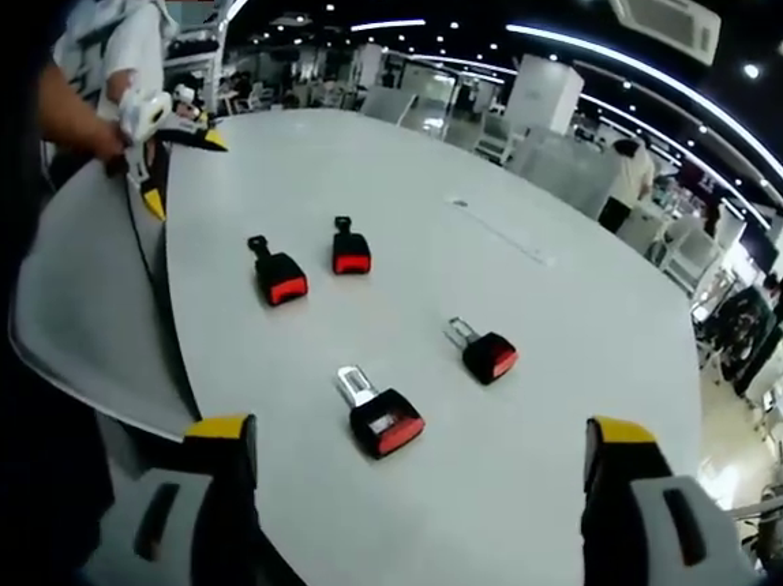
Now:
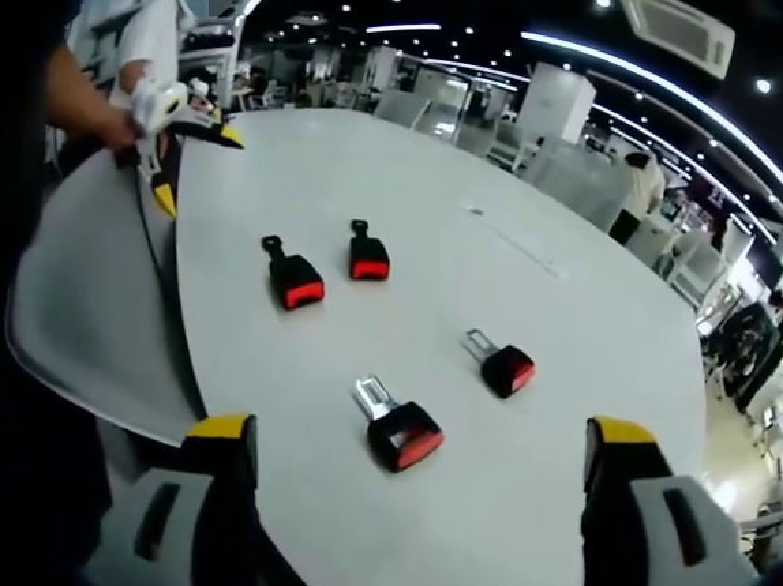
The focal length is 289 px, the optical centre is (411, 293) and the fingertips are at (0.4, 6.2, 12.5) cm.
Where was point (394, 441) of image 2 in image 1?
[374, 427]
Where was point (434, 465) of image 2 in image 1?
[416, 451]
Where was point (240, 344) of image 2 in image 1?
[229, 340]
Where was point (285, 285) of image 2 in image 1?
[270, 282]
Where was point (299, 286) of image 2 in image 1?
[283, 283]
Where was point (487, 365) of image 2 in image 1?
[468, 352]
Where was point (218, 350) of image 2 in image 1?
[209, 348]
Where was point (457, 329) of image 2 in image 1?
[440, 318]
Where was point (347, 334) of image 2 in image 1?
[330, 327]
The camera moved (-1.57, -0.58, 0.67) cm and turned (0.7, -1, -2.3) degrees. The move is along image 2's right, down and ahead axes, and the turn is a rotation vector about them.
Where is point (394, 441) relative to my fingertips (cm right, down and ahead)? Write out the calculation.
In image 1: (374, 427)
Lens distortion: too large to triangulate
Depth by eye: about 19.7 cm
Right of the camera: about -1.3 cm
Down from the camera: about 11.1 cm
Offset = (right, down, depth) - fingertips = (-1.3, 11.1, 19.7) - (0.4, 6.2, 12.5) = (-1.7, 4.9, 7.2) cm
Between the fingers? no
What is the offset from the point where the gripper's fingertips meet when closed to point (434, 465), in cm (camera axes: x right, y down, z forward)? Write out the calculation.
In image 1: (416, 451)
Lens distortion: too large to triangulate
Depth by eye: about 21.1 cm
Right of the camera: about 1.9 cm
Down from the camera: about 14.4 cm
Offset = (right, down, depth) - fingertips = (1.9, 14.4, 21.1) - (0.4, 6.2, 12.5) = (1.5, 8.2, 8.6) cm
Between the fingers? no
